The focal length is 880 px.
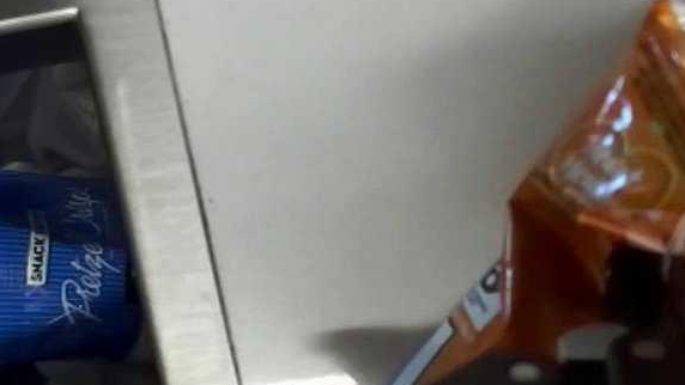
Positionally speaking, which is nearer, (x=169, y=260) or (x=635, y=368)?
(x=635, y=368)

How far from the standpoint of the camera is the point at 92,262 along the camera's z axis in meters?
0.458

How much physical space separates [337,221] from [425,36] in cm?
4.5

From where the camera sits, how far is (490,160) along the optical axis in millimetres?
187

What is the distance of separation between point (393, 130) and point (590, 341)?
7.1 cm

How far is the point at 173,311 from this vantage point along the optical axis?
0.210 metres

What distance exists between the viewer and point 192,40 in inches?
7.77

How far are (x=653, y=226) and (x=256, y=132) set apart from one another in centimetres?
9.0

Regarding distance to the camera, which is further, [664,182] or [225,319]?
[225,319]

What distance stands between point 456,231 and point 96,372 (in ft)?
1.206

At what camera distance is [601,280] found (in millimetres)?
154

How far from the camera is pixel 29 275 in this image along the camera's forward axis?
448 millimetres

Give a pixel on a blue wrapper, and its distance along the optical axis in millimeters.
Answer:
(53, 268), 452 millimeters

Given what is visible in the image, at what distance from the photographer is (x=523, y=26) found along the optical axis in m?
0.181

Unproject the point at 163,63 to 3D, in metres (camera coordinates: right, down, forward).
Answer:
(-0.038, -0.028, 0.199)

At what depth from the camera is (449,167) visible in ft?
0.620

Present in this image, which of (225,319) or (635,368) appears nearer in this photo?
(635,368)

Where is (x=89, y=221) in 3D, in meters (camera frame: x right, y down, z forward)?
(-0.127, 0.016, 0.478)
